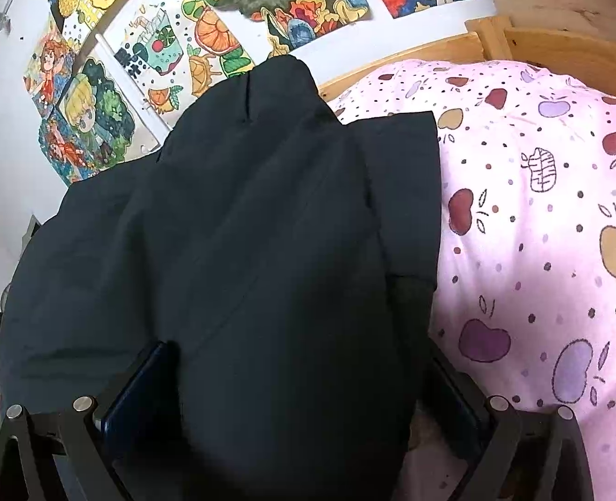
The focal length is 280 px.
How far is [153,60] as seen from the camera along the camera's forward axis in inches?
18.30

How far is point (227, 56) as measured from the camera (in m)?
0.461

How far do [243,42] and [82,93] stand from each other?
1.624ft

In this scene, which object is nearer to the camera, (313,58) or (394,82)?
(394,82)

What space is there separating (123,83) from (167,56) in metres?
0.152

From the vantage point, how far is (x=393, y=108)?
0.174 metres

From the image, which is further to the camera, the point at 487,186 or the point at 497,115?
the point at 497,115

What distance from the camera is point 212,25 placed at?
41.4cm

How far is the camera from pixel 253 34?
0.427m

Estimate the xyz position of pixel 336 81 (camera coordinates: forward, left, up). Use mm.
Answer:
(422, -52, 287)

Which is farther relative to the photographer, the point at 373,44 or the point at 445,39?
the point at 373,44

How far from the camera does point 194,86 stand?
507 mm

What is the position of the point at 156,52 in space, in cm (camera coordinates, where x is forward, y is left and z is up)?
(45.2, 32.3, 44.5)

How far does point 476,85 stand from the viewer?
135 mm

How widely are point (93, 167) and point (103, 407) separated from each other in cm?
91.4

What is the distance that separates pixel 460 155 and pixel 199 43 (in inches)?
23.06

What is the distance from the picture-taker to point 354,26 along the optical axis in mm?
397
